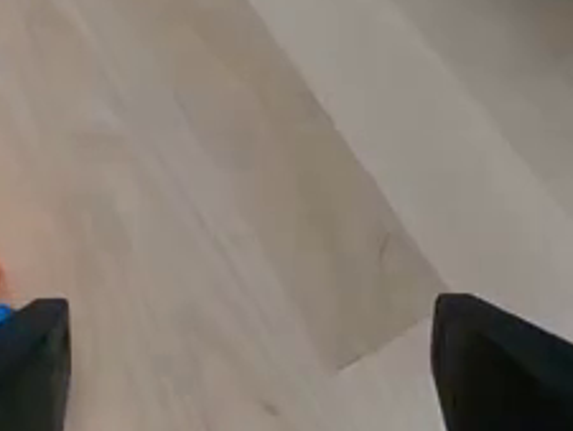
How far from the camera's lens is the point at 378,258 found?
289 millimetres

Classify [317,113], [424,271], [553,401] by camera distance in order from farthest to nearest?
1. [317,113]
2. [424,271]
3. [553,401]

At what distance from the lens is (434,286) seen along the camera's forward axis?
28.1 centimetres

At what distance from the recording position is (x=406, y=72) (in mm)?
316

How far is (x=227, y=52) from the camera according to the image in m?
0.339

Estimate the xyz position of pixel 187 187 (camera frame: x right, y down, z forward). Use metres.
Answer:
(-0.039, -0.011, 0.318)

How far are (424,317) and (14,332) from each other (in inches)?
8.05

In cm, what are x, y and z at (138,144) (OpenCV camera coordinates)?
(-6.1, -2.9, 33.1)

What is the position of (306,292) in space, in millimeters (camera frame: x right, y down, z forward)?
(6, 26, 290)

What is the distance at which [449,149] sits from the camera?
300 millimetres

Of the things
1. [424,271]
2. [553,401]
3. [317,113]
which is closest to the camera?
[553,401]

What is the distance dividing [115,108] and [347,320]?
13.5 centimetres

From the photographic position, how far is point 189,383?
0.941 ft

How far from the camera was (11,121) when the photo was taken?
1.156 ft

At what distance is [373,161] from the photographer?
11.99 inches

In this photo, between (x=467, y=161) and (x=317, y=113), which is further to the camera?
(x=317, y=113)

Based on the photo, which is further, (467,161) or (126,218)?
(126,218)

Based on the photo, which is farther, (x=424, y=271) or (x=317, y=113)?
(x=317, y=113)

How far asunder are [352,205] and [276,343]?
0.056 m

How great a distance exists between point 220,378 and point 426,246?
0.083 m

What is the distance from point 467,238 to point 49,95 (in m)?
0.187

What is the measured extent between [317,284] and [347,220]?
2.6 cm

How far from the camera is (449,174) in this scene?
0.296 metres
